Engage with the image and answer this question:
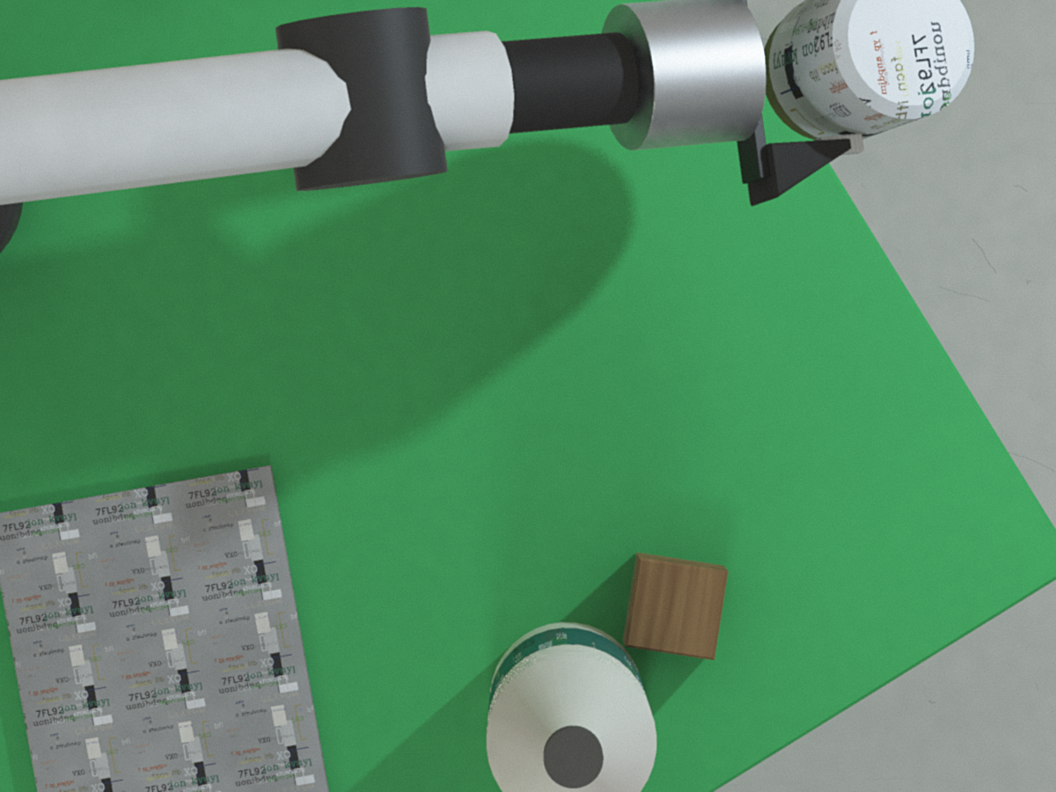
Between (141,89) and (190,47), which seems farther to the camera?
(190,47)

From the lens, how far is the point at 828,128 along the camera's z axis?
7.146 ft

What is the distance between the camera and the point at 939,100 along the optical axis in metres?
2.131

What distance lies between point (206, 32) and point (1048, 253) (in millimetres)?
959

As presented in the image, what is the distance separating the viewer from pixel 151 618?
238.3 cm

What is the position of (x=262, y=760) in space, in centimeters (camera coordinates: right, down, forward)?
(-15.1, 20.8, 238.5)

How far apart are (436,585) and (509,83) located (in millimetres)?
414

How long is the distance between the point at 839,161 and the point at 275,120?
1.180 metres

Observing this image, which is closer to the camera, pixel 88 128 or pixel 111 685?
pixel 88 128

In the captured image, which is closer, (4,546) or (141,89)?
(141,89)

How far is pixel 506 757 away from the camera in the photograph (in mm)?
2143

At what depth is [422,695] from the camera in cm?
239.4

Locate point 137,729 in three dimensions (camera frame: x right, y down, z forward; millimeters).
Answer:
(-222, 190, 2385)

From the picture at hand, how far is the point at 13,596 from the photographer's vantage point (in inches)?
93.81

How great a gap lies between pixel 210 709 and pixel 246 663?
34 millimetres

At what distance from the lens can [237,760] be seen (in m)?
2.385

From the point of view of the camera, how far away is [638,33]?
210.8 centimetres
